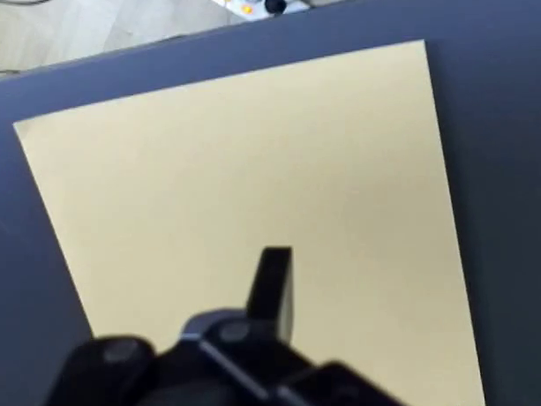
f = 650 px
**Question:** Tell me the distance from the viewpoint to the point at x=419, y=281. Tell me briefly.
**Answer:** Roughly 48.6 centimetres from the viewpoint.

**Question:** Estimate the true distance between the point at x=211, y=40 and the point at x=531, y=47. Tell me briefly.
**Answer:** Around 21.8 centimetres, point to point.

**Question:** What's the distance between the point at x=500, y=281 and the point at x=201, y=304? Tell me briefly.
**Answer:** Looks like 23.8 centimetres.

